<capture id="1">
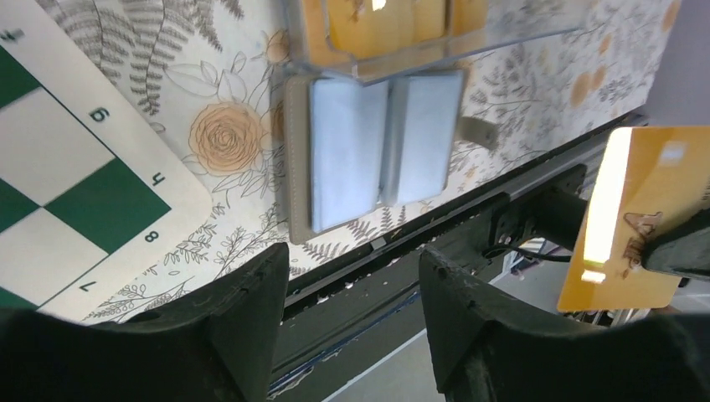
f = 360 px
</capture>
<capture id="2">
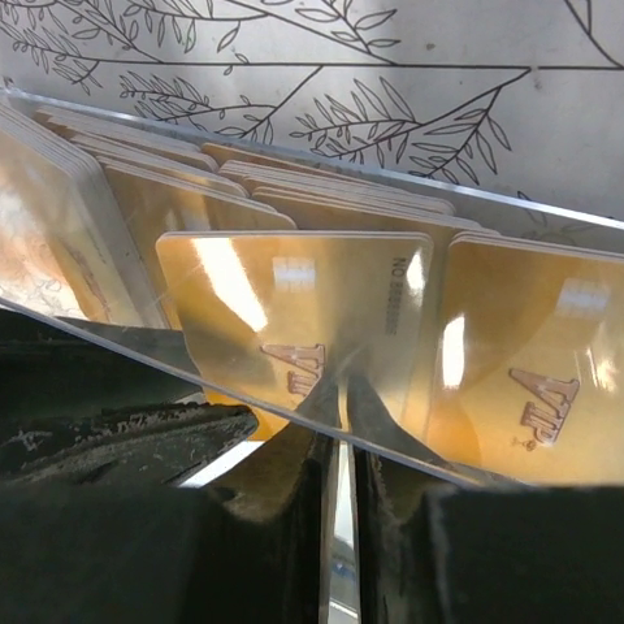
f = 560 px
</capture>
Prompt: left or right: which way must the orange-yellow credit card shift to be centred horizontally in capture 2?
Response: left

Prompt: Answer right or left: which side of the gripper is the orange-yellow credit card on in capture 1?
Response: right

